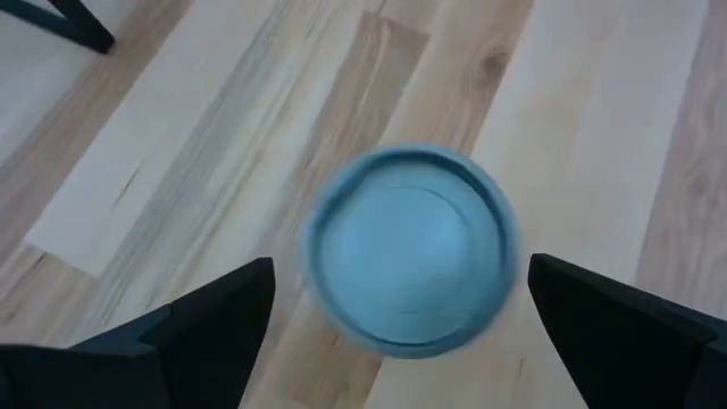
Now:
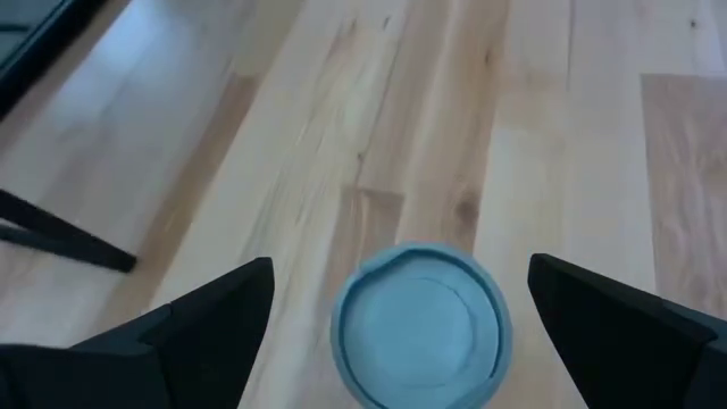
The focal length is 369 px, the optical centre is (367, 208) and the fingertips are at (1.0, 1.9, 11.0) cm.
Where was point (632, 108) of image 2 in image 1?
out of view
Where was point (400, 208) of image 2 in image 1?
[422, 48]
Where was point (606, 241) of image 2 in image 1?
[626, 124]
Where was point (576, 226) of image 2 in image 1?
[600, 105]
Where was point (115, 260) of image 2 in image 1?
[91, 37]
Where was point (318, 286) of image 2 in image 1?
[319, 107]
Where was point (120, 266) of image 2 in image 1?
[96, 45]
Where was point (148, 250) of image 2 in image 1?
[127, 34]
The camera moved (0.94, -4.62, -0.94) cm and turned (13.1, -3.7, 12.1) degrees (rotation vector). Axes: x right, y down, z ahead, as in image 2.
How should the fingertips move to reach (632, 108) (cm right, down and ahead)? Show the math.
In image 1: out of view, so can't triangulate
Depth by eye ≈ 23.0 cm
Right of the camera ≈ 16.8 cm
Down from the camera ≈ -6.3 cm
From the fingertips = (right, down, depth) - fingertips = (16.8, -6.3, 23.0) - (1.0, 1.9, 11.0) = (15.8, -8.2, 12.0) cm
Between the fingers? no
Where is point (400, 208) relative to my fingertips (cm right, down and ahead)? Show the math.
In image 1: (422, 48)
Lens distortion: small
With the camera's turn undone = (422, 48) rotated by (-13.1, 3.7, -12.1) degrees = (418, 130)
Parallax in y = 130 - 208 = -78 px
Pixels from centre = 130 - 208 = -78 px
Depth = (focal length × move down - pixels from centre × move ahead) / parallax = (369 × (-4.62) - (-78) × (-0.94)) / (-78) = (-1704.78 - 73.32) / (-78) = -1778.1 / (-78) = 22.8 cm
Right of the camera = (x - centre x) × depth / focal length = (400 - 367) × 22.8 / 369 = 2.0 cm
Down from the camera = (y - centre y) × depth / focal length = (208 - 208) × 22.8 / 369 = 0.0 cm
From the fingertips = (right, down, depth) - fingertips = (2.0, 0.0, 22.8) - (1.0, 1.9, 11.0) = (1.0, -1.9, 11.8) cm
Between the fingers? no
